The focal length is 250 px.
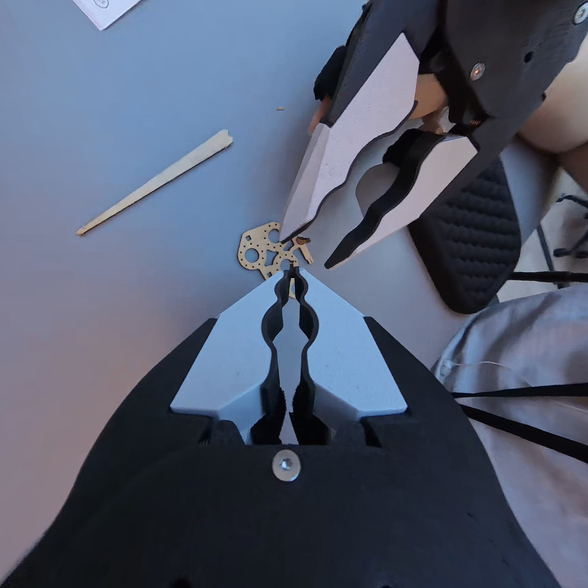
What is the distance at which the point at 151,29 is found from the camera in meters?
0.135

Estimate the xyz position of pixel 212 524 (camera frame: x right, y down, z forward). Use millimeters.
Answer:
(-14, 40, 43)

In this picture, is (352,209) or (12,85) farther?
(352,209)

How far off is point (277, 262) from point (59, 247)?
124mm

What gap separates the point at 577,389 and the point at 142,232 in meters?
0.369

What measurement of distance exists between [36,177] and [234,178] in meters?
0.100

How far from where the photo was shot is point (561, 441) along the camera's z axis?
209mm

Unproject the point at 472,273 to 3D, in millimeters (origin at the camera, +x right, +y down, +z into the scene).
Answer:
(184, -22, 254)

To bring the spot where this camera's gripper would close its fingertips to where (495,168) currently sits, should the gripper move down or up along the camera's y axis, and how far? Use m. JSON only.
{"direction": "up", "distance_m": 0.110}

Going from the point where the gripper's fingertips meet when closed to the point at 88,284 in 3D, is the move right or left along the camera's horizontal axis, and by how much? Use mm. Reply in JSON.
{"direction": "left", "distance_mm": 116}

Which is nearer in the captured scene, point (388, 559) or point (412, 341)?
point (388, 559)

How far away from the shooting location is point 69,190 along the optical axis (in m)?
0.130

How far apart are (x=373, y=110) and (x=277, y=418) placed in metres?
0.213

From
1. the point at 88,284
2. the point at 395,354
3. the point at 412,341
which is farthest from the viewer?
the point at 412,341

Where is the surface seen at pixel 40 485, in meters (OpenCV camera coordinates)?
(-0.148, 0.112, 0.144)

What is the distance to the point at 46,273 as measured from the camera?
0.131m

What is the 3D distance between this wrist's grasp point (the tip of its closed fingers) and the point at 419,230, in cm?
14.5

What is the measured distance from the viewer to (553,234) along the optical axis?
1780mm

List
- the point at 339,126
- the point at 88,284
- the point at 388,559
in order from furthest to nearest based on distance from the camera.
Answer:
1. the point at 88,284
2. the point at 339,126
3. the point at 388,559

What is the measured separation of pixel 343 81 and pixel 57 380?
210mm

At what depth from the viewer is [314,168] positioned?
0.406 feet

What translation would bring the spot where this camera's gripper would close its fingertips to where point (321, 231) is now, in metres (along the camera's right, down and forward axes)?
(0.022, -0.036, 0.044)

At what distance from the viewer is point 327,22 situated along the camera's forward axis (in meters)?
0.174

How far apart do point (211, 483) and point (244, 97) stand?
0.198 metres

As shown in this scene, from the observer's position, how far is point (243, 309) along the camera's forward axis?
10.1cm

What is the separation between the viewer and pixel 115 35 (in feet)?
0.423

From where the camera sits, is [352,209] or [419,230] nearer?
[352,209]
